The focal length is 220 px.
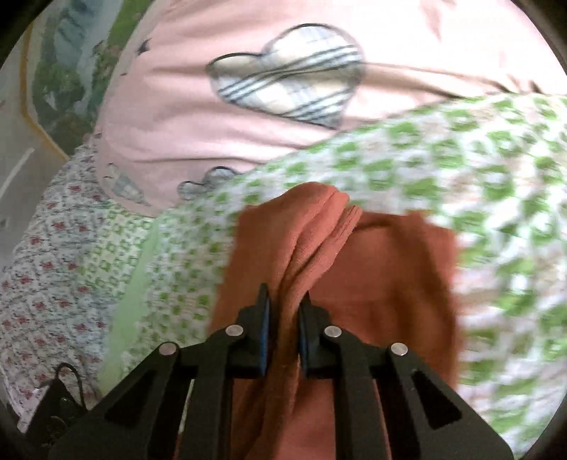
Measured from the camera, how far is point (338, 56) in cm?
17.7

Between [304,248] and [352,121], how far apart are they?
231mm

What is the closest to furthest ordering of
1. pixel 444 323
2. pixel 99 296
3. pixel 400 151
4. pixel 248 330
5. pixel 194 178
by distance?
pixel 248 330 → pixel 444 323 → pixel 400 151 → pixel 194 178 → pixel 99 296

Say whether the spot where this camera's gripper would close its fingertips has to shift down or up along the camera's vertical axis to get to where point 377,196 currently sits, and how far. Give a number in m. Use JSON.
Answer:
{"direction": "up", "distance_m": 0.074}

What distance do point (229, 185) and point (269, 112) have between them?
16.0 cm

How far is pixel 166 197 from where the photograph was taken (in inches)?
20.25

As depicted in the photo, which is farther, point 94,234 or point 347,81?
point 94,234

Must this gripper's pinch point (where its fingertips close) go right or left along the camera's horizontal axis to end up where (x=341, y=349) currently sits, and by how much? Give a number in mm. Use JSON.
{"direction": "right", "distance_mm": 20}

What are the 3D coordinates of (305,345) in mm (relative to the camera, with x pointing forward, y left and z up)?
(75, -9, -42)

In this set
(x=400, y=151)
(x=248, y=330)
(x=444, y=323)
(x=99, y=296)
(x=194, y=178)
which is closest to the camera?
(x=248, y=330)

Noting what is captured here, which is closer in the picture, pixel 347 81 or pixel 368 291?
pixel 368 291

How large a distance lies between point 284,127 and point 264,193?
10.6 cm

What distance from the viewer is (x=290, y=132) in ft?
1.004

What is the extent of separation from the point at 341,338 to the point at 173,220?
0.547 metres

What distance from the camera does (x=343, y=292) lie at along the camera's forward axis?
0.148 m

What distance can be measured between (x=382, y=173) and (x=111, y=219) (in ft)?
2.709

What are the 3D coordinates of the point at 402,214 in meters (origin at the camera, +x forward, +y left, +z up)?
(0.169, -0.105, 0.017)

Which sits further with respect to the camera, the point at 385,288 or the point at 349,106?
the point at 349,106

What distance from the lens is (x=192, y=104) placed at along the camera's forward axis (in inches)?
10.89

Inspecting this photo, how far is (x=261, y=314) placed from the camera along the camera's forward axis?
0.091 metres

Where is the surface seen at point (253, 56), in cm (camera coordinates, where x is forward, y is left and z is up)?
(20.2, 3.5, 21.9)

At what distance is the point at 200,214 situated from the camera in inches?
16.73

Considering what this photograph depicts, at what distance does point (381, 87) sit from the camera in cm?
20.5

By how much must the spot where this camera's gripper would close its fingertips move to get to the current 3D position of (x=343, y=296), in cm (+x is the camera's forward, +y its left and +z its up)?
(1.8, -4.3, -0.8)

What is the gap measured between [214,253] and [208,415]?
32.4 cm

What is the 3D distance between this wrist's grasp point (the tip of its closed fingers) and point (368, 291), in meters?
0.063

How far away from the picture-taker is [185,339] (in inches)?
11.86
